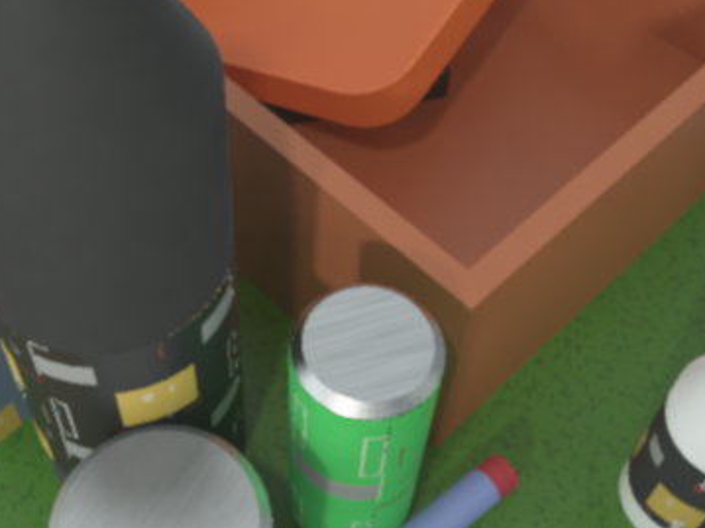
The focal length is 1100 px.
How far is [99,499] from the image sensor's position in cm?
36.3

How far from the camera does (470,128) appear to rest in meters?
0.604

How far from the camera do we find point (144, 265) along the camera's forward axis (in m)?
0.310

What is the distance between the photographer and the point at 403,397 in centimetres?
36.4
